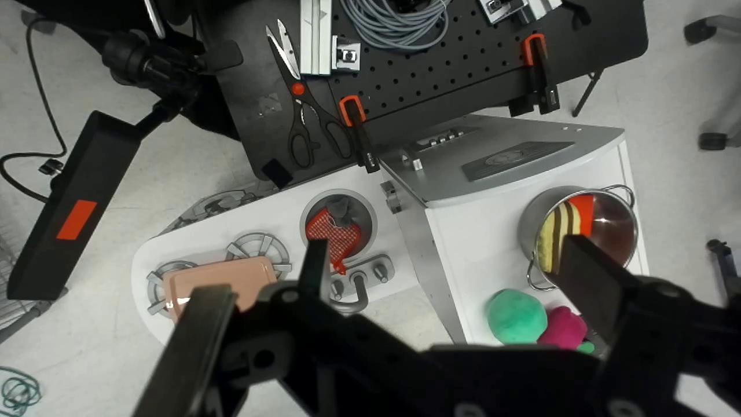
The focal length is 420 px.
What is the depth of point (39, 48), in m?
1.18
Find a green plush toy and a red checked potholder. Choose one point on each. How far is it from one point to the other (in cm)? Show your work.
Green plush toy: at (516, 311), depth ~ 50.8 cm
Red checked potholder: at (343, 238), depth ~ 92.8 cm
Difference in the image plane ~ 23.9 cm
Depth difference = 92.8 - 50.8 = 42.0 cm
Total distance = sqrt(difference in the image plane**2 + depth difference**2) = sqrt(23.9**2 + 42.0**2) = 48.3 cm
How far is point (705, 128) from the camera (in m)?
1.47
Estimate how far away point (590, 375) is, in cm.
8.6
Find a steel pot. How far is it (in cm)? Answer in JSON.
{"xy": [616, 223], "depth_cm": 51.0}
